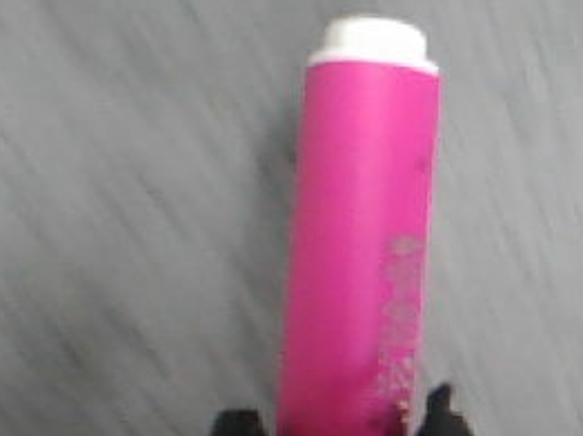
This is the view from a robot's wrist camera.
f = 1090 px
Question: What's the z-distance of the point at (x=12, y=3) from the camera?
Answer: approx. 20.0 cm

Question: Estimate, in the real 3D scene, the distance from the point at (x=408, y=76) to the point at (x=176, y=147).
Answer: approx. 8.2 cm

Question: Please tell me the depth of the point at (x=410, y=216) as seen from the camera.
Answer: approx. 11.7 cm

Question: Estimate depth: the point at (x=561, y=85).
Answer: approx. 18.2 cm

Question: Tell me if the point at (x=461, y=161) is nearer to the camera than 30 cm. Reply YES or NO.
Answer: YES

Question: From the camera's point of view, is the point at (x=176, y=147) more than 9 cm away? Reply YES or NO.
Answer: YES

